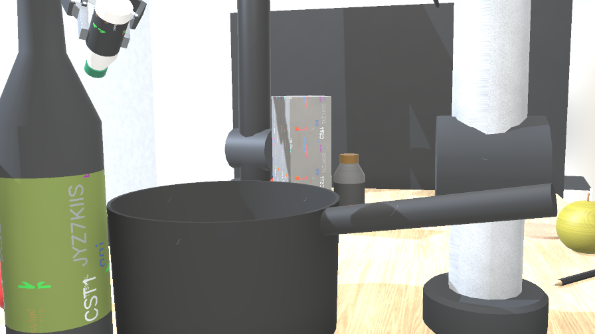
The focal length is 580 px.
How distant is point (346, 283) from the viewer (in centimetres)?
62.8

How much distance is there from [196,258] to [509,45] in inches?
11.42

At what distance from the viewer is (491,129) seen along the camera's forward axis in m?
0.462

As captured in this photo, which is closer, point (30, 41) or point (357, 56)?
point (30, 41)

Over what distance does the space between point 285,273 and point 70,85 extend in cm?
20.6

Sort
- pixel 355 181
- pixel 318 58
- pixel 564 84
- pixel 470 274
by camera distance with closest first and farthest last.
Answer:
pixel 470 274
pixel 355 181
pixel 564 84
pixel 318 58

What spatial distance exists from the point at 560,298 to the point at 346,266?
0.764 feet

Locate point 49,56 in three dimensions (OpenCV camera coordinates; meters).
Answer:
(-0.174, -0.078, 0.408)

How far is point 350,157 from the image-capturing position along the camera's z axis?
90.7 cm

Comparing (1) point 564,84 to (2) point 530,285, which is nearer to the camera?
(2) point 530,285

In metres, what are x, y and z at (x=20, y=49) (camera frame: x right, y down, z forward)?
(-0.195, -0.083, 0.409)

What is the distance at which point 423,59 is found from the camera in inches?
46.63

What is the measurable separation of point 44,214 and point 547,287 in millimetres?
492

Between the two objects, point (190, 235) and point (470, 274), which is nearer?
point (190, 235)

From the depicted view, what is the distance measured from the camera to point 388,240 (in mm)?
806

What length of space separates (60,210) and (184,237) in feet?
0.286

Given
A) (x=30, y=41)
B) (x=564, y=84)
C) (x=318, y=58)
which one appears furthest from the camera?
(x=318, y=58)

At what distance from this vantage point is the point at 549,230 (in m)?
0.836

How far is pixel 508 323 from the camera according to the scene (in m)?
0.458

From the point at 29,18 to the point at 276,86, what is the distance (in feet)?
2.871

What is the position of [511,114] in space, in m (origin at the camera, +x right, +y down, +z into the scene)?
(0.170, -0.041, 0.461)

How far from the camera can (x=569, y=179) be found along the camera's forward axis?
5.777 feet

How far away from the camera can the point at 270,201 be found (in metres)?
0.602
